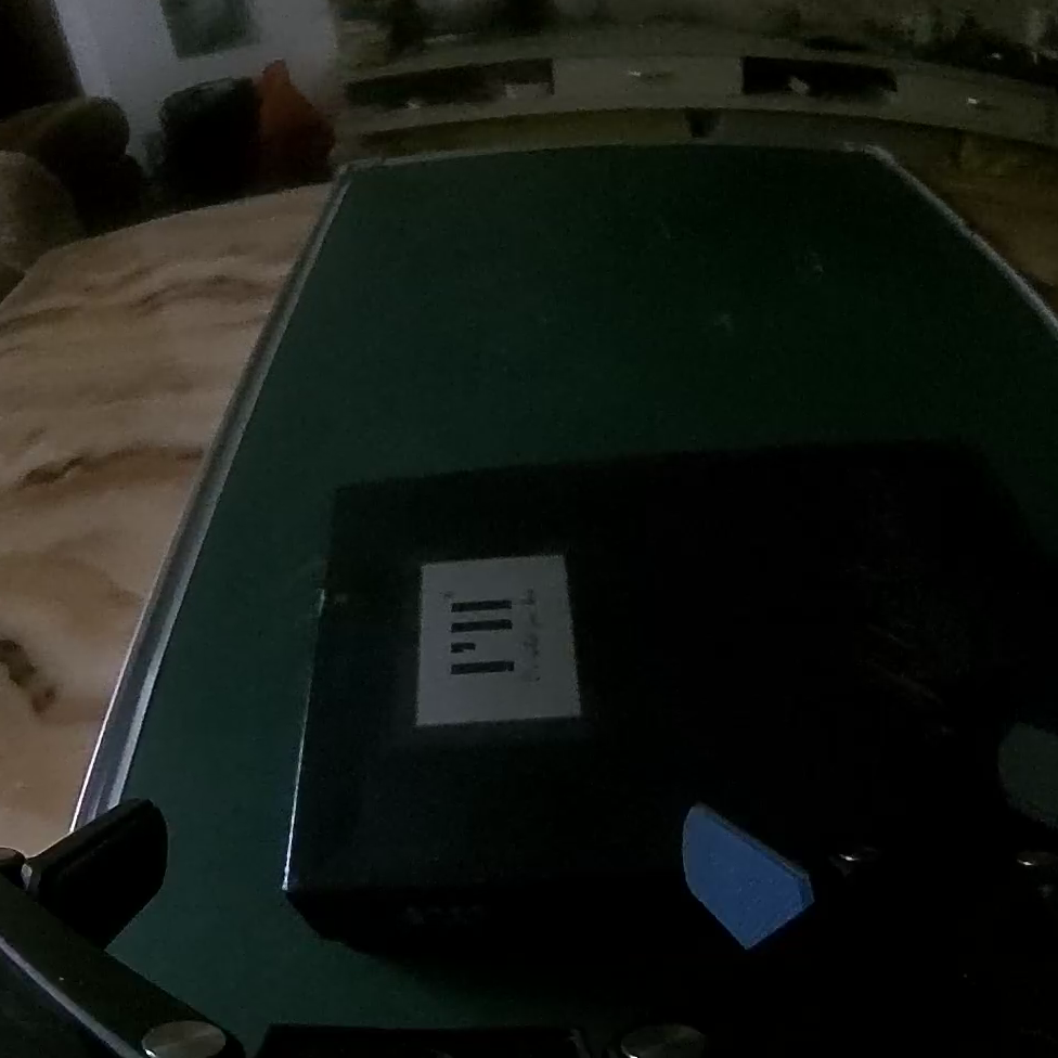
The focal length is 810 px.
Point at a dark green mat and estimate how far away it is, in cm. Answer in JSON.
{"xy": [621, 326], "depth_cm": 46.0}
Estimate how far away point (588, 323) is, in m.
0.466
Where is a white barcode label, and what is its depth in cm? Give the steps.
Position in the image: (497, 637)
Opposite edges: (418, 646), (574, 636)
Apparent size = √((574 − 418)² + (646 − 636)²) = 156 px
True size ≈ 4.8 cm
Depth = focal length × true size ÷ apparent size = 810 × 4.8 ÷ 156 = 24.9 cm
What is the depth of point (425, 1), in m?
1.515
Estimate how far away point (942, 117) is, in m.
1.409
